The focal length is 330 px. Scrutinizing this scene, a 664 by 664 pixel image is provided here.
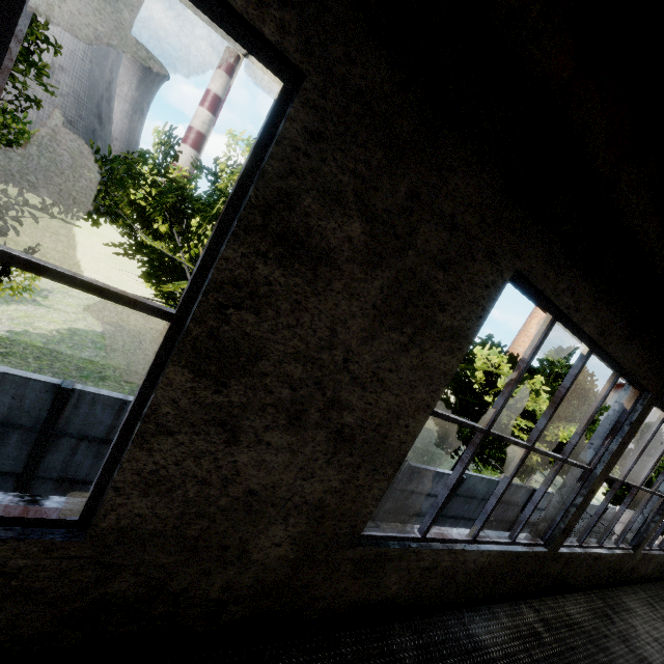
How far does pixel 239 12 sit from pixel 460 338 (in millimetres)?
2260

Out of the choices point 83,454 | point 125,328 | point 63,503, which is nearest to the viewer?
point 63,503

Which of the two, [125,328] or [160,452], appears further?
[125,328]

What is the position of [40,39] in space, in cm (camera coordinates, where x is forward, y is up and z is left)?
(830, 731, 728)

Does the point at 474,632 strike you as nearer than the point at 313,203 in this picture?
No

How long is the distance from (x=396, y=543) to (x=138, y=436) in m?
2.62

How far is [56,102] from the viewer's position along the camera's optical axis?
48.3 m

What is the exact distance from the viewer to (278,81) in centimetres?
159

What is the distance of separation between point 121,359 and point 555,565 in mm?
16749

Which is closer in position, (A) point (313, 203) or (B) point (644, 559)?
(A) point (313, 203)

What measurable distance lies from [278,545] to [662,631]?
8775 mm

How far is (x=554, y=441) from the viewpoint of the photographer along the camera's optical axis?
1339cm

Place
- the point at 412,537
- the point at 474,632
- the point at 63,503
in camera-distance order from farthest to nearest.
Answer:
the point at 474,632 > the point at 412,537 > the point at 63,503

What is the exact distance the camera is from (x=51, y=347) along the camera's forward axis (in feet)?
43.9

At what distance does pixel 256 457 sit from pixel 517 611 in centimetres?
511

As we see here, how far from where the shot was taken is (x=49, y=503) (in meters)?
1.90

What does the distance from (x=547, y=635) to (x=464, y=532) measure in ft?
7.21

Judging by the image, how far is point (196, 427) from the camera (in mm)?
1869

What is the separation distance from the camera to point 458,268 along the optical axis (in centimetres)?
230

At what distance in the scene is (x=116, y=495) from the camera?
180 centimetres

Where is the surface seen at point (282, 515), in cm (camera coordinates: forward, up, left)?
(236, -130, 35)

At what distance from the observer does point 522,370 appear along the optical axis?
3.16 meters

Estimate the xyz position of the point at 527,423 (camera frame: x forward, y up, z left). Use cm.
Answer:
(1291, -357, -760)
